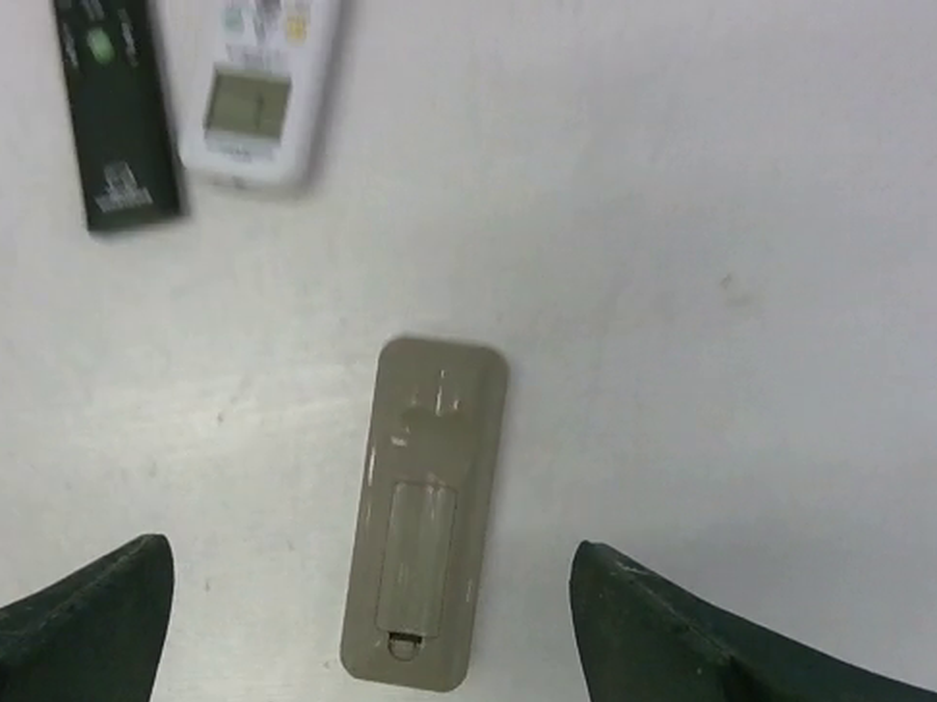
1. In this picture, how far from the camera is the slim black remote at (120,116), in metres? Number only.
0.293
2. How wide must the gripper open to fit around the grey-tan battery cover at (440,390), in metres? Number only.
0.048
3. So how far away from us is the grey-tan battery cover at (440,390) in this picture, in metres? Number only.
0.284
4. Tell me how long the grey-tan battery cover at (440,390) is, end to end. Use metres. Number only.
0.127
